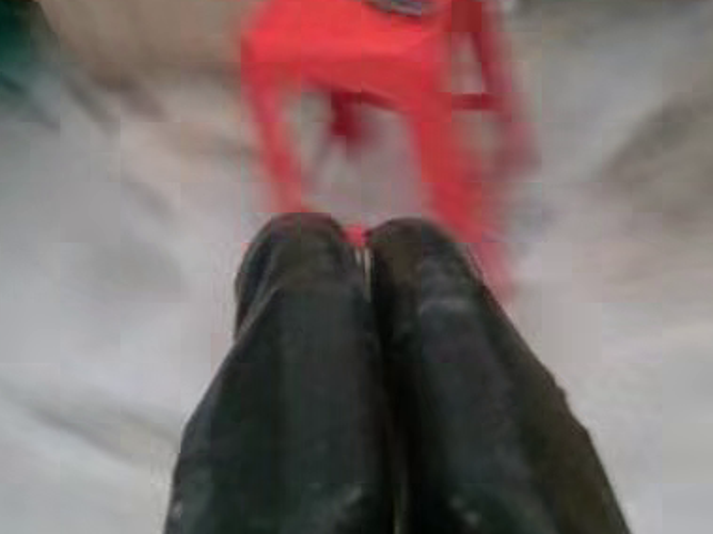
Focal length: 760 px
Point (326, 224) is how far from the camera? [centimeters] about 9.2 centimeters
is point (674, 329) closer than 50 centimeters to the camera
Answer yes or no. no
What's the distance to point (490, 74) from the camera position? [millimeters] about 1083 millimeters
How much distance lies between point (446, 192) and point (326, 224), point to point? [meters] about 0.884 meters
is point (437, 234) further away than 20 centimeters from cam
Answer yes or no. no
